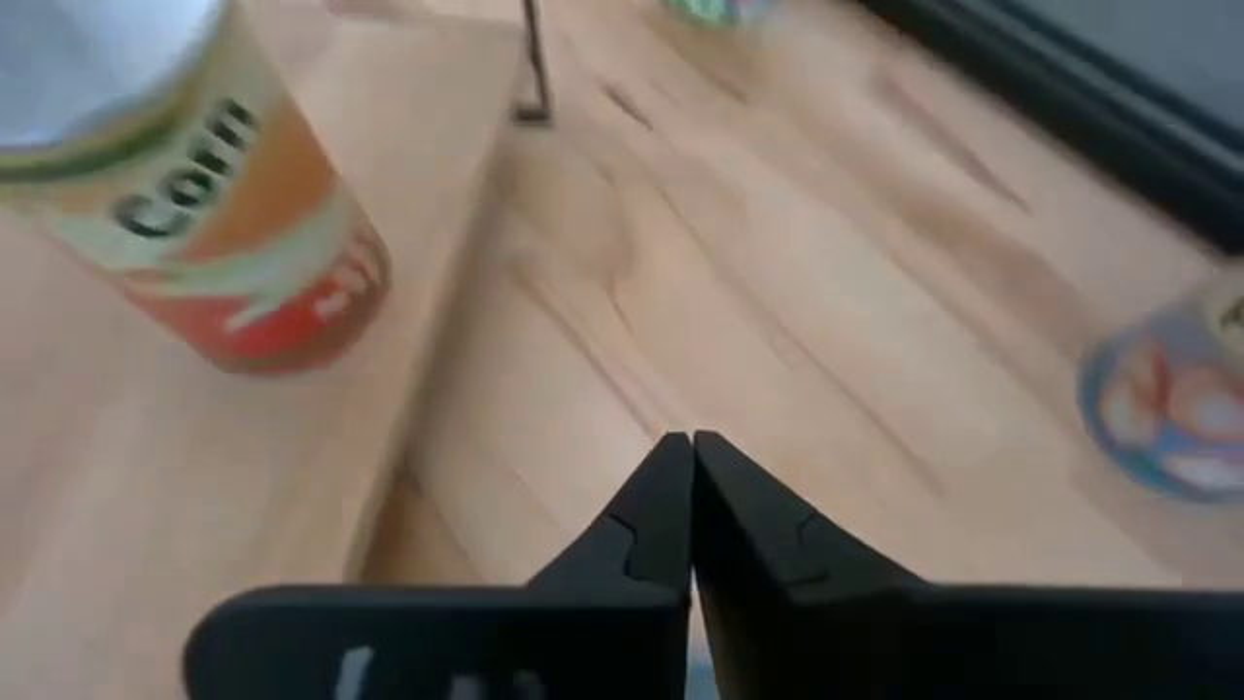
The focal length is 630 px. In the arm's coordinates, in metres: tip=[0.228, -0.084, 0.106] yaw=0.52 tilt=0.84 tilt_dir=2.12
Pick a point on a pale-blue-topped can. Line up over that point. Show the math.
Pale-blue-topped can: at (1167, 407)
Going straight down, the gripper lands at: (671, 568)
Gap right in the picture ~ 0.156 m
Gap up in the picture ~ 0.043 m
Picture right, in the arm's axes = (cos(yaw), sin(yaw)) = (cos(0.52), sin(0.52)) = (0.868, 0.497)
Picture up, in the arm's axes = (-sin(yaw), cos(yaw)) = (-0.497, 0.868)
Move = gap right * picture right + gap up * picture up = 0.156 * (0.868, 0.497) + 0.043 * (-0.497, 0.868) = (0.114, 0.115) m
Goal = tip + move = (0.228, -0.084) + (0.114, 0.115) = (0.342, 0.031) m
Distance to move = sqrt(0.114**2 + 0.115**2) = 0.162 m
Lined up before the move (within 0.02 m)? 0.162 >= 0.02, so no
